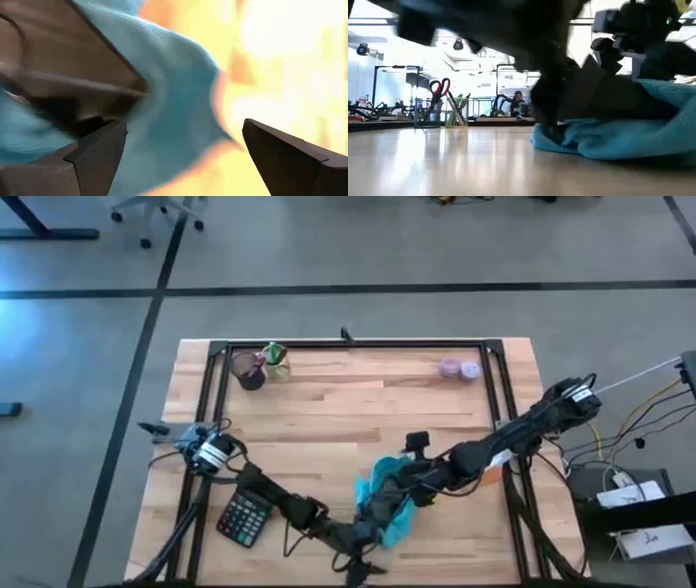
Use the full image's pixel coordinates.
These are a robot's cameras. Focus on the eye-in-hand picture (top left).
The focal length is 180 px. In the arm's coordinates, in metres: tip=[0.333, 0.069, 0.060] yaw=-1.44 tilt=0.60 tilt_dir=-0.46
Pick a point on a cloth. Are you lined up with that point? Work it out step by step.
Cloth: at (174, 92)
Going straight down, the gripper lands at: (160, 124)
Offset right in the picture: about 0.013 m
Offset up in the picture: about 0.032 m
Picture right, in the arm's axes = (cos(yaw), sin(yaw)) = (cos(-1.44), sin(-1.44)) = (0.130, -0.991)
Picture up, in the arm's axes = (-sin(yaw), cos(yaw)) = (0.991, 0.130)
Move = offset right * picture right + offset up * picture up = 0.013 * (0.130, -0.991) + 0.032 * (0.991, 0.130) = (0.033, -0.009) m
New position = tip + move = (0.333, 0.069) + (0.033, -0.009) = (0.366, 0.060) m
Distance to move = sqrt(0.033^2 + (-0.009)^2) = 0.034 m
Lined up (within 0.02 m)? 0.034 >= 0.02, so no
